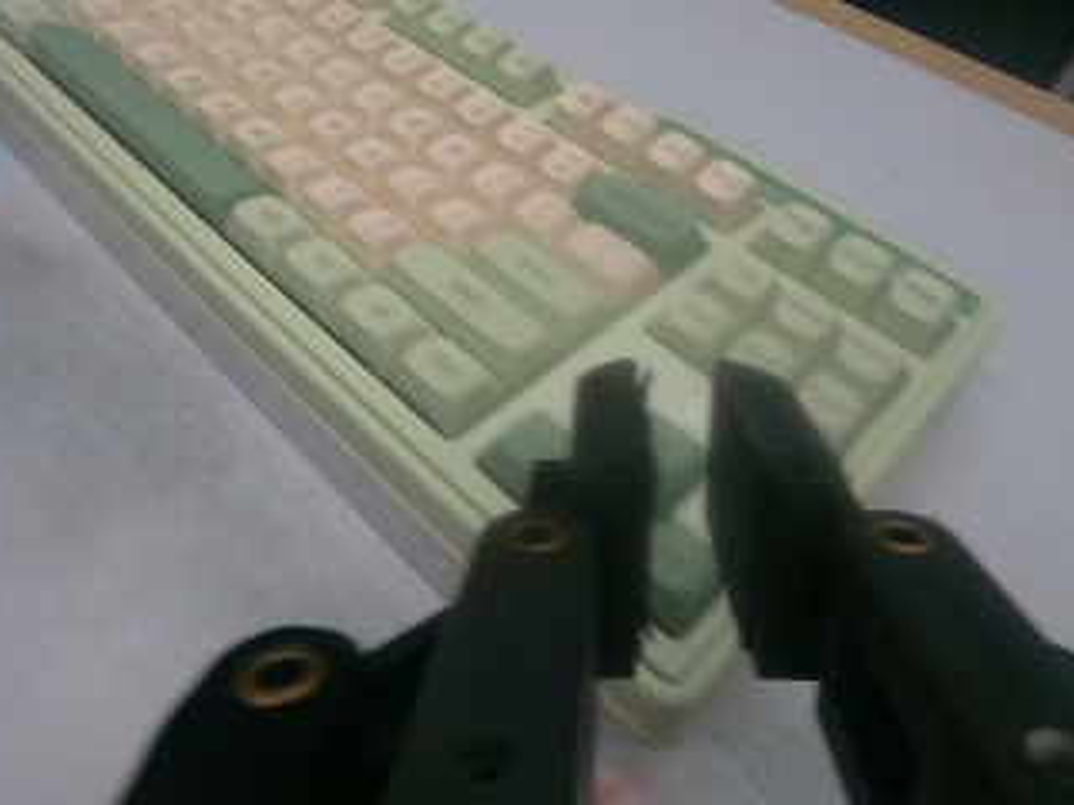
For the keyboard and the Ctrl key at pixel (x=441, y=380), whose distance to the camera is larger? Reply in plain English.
Of the pair the keyboard and the Ctrl key at pixel (x=441, y=380), the one farther out is the keyboard.

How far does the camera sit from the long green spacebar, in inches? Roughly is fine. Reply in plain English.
The range from the camera to the long green spacebar is 8 inches.

